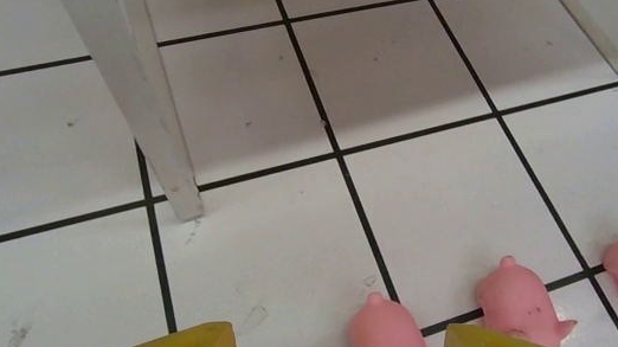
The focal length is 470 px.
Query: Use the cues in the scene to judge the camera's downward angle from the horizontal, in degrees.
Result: 62°
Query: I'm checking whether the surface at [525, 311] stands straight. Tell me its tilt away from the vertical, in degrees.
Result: 78°
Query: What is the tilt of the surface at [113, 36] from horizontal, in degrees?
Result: 89°
